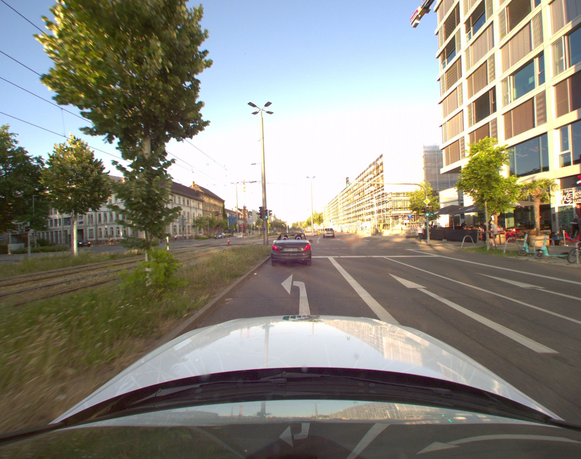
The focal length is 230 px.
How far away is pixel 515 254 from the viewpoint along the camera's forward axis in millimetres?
11081

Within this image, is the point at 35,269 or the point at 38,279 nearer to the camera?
the point at 38,279

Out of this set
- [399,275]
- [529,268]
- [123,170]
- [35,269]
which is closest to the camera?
[123,170]

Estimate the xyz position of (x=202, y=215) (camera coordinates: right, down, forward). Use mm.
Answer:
(-28357, -4362, 75197)

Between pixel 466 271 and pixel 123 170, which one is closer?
pixel 123 170

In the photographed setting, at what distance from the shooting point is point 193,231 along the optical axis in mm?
69736

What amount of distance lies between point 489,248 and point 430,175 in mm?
52600

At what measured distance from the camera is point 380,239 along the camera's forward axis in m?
28.7

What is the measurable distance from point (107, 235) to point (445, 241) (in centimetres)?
6820

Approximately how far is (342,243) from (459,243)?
939 cm

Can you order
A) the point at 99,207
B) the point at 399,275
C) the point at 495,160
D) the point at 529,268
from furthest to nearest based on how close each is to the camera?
the point at 99,207, the point at 495,160, the point at 529,268, the point at 399,275

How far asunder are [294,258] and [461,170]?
12591 millimetres

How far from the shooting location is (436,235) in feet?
73.8

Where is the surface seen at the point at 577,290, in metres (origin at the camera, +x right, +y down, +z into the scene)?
(6.77, 1.42, 5.14)

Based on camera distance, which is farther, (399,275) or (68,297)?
(399,275)

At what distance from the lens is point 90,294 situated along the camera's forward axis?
476cm

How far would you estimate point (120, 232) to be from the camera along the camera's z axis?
53864mm

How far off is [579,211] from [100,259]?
104 feet

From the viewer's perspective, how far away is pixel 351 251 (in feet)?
49.1

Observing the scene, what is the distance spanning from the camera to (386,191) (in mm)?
57695

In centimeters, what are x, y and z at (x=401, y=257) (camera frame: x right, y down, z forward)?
(568, 142, 1144)

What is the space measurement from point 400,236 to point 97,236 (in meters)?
68.9

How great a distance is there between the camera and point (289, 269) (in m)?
8.65
